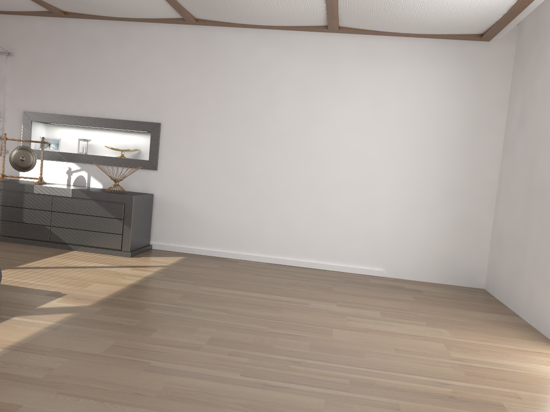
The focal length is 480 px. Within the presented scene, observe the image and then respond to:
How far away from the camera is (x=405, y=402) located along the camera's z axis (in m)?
2.13

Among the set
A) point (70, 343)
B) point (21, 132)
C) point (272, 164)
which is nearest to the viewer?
point (70, 343)

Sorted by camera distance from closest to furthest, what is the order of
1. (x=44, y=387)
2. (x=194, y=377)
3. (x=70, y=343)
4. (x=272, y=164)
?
(x=44, y=387) → (x=194, y=377) → (x=70, y=343) → (x=272, y=164)

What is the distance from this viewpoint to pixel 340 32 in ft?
15.1

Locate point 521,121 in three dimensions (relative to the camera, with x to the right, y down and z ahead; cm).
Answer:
(219, -75, 424)

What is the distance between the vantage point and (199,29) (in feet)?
16.4

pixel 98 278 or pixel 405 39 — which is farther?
pixel 405 39

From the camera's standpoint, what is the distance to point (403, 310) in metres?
3.67

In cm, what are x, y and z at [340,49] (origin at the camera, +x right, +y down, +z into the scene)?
(67, -158, 482)

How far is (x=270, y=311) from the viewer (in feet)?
10.9

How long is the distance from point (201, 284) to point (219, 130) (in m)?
1.85

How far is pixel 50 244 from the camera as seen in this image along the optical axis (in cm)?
475

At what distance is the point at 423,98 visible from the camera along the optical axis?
4739mm

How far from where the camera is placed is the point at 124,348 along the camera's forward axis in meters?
2.42

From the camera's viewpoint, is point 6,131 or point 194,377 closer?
point 194,377

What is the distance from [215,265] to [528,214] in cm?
280

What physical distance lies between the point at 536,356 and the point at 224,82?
3720mm

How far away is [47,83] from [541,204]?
5.02 meters

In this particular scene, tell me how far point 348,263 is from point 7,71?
432 centimetres

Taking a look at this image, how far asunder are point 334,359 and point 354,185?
8.51 ft

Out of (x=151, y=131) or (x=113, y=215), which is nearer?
(x=113, y=215)

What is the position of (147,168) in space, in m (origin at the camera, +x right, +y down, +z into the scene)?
(-1.37, -0.40, 5.15)

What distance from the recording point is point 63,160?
5280mm
